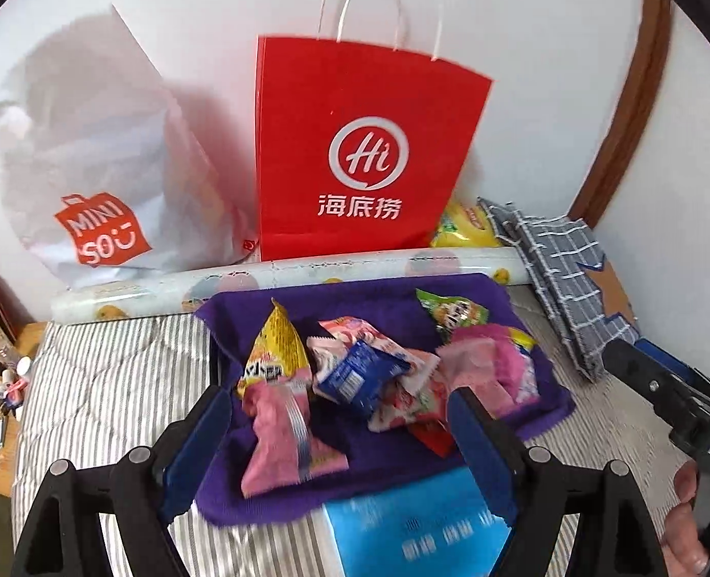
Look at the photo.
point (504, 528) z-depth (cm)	14.8
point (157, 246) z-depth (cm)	26.3
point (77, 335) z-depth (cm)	24.8
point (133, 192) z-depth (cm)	21.6
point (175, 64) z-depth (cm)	24.3
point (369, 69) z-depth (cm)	23.5
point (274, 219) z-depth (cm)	33.4
